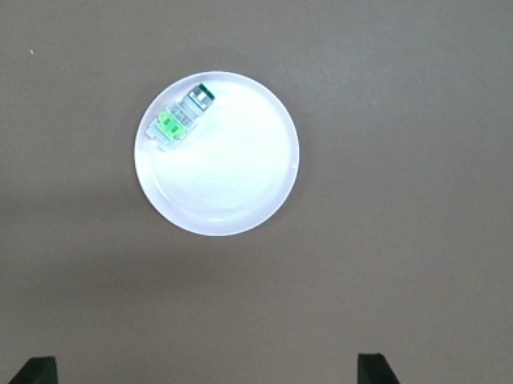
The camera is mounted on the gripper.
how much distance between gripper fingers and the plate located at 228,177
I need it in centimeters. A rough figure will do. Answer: Around 43 cm to the plate located at 228,177.
